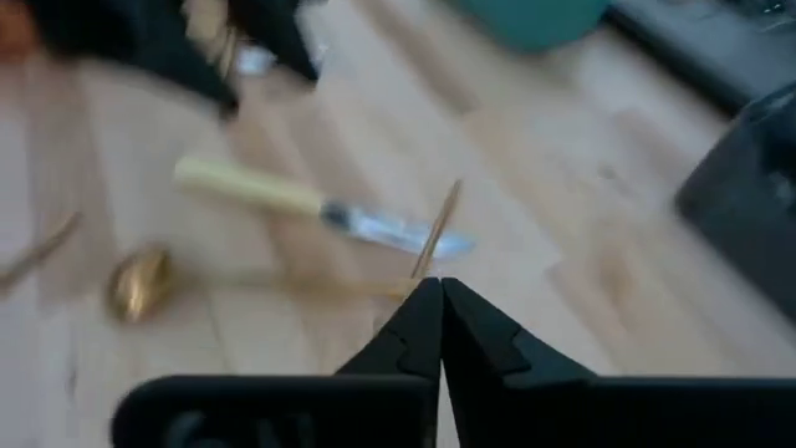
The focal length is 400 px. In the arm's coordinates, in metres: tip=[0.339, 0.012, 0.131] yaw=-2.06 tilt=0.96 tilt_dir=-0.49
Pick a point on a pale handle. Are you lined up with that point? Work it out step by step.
Pale handle: pixel (246, 186)
Spot straight below the gripper: (421, 399)
Offset right in the image: about -0.126 m
Offset up in the image: about 0.144 m
Image right, in the arm's axes = (cos(yaw), sin(yaw)) = (cos(-2.06), sin(-2.06)) = (-0.470, -0.883)
Image up, in the arm's axes = (-sin(yaw), cos(yaw)) = (0.883, -0.470)
Move = offset right * image right + offset up * image up = -0.126 * (-0.470, -0.883) + 0.144 * (0.883, -0.470) = (0.186, 0.044) m
New position = tip + move = (0.339, 0.012) + (0.186, 0.044) = (0.525, 0.056) m
Length of the move = sqrt(0.186^2 + 0.044^2) = 0.191 m
Lined up (within 0.02 m)? 0.191 >= 0.02, so no
